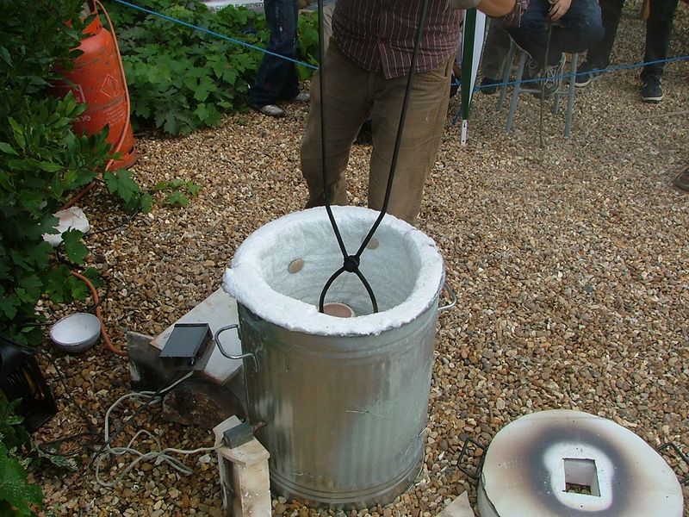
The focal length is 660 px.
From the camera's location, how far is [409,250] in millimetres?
2041

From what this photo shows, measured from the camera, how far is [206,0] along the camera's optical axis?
5.63 meters

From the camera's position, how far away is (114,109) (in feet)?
13.1

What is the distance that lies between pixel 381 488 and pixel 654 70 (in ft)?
16.0

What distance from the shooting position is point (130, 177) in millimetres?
3801

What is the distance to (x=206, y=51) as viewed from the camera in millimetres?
5023

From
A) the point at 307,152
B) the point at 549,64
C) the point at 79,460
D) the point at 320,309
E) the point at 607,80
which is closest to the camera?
the point at 320,309

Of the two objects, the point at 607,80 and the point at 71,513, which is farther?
the point at 607,80

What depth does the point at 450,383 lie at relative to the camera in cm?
285

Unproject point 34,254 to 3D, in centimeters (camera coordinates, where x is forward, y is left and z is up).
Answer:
(244, 115, 1)

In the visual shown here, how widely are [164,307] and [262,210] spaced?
105 centimetres

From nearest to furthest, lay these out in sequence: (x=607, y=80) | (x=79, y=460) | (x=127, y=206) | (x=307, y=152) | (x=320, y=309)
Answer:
(x=320, y=309) → (x=79, y=460) → (x=307, y=152) → (x=127, y=206) → (x=607, y=80)

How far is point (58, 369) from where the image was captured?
2793mm

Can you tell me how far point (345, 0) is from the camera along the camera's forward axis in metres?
2.57

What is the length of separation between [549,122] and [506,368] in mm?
2890

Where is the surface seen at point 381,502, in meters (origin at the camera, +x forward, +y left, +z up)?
(2.30, -0.13, -0.86)

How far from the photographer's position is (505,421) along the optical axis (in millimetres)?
2684

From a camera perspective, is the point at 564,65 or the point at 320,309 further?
the point at 564,65

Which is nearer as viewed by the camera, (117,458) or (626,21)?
(117,458)

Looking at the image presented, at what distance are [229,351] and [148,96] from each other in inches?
101

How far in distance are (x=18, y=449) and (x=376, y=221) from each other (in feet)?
5.21

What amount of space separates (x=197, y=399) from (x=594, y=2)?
13.2ft

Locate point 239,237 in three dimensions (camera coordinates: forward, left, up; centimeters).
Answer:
(369, 59, 12)
